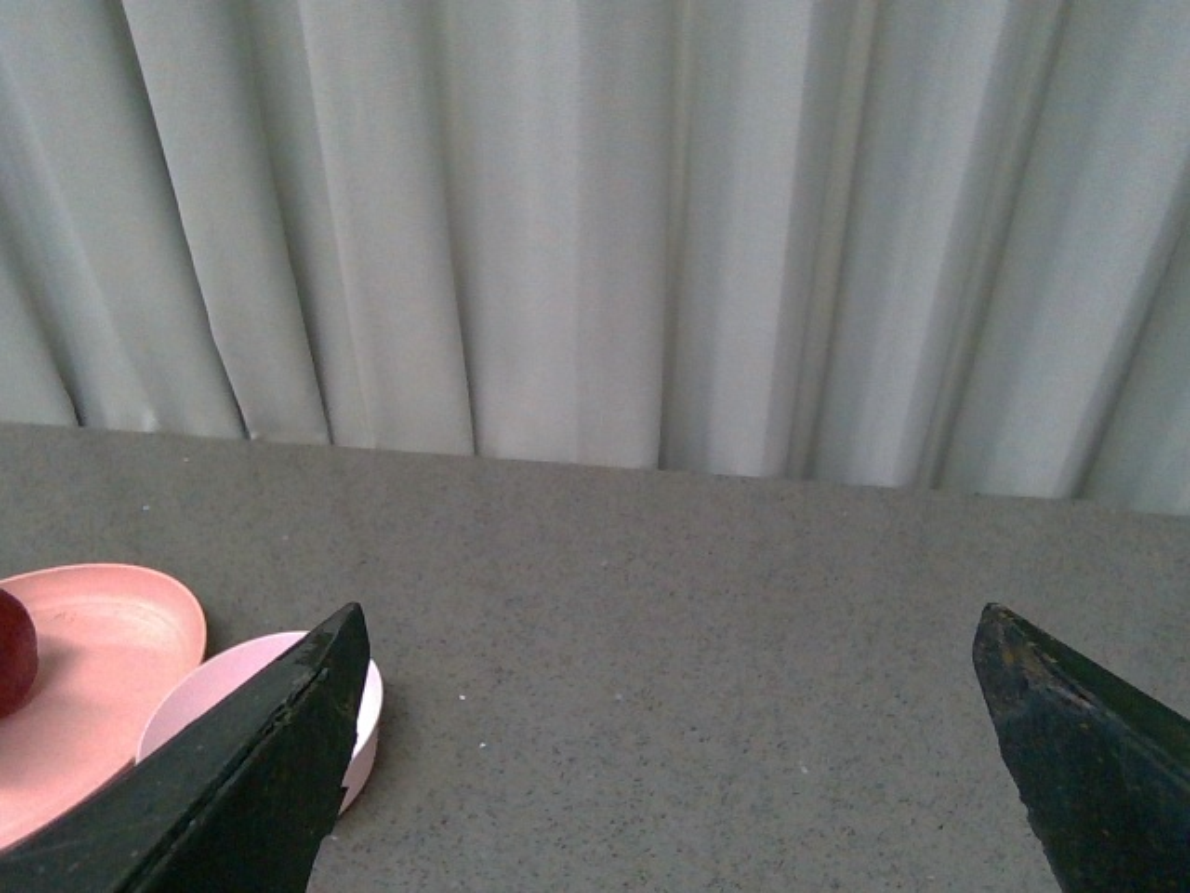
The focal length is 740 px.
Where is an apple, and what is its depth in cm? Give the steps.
Pixel: (12, 652)
Endpoints: (19, 599), (19, 707)
Apparent size = 707 - 599 = 108 px
Actual size ~ 6.5 cm
Depth = focal length * actual size / apparent size = 740 * 6.5 / 108 = 44.5 cm
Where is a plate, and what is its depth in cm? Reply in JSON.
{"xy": [93, 652], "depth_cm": 48.3}
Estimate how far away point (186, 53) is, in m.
0.52
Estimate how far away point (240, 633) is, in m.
0.50
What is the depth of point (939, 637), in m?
0.49
